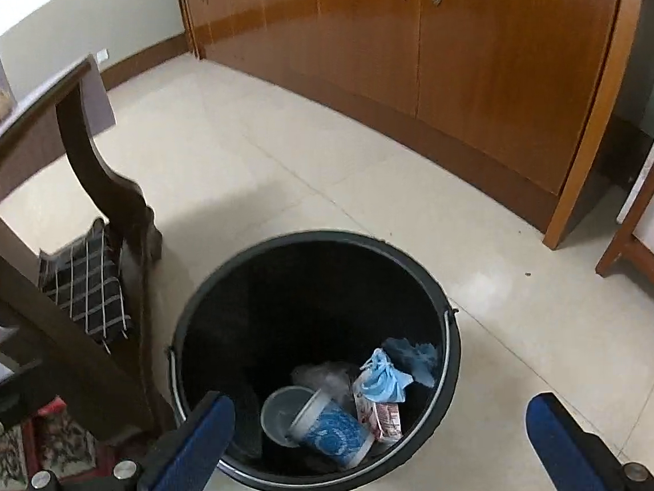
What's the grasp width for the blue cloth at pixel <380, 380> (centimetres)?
Looks like 4.9 centimetres.
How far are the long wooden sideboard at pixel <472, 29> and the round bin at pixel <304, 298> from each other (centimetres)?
54.8 centimetres
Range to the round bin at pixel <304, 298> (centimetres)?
Roughly 39.2 centimetres.
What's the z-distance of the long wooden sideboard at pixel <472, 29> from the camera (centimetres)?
The camera is 48.2 centimetres from the long wooden sideboard at pixel <472, 29>.
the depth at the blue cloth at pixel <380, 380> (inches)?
Maybe 16.1 inches.
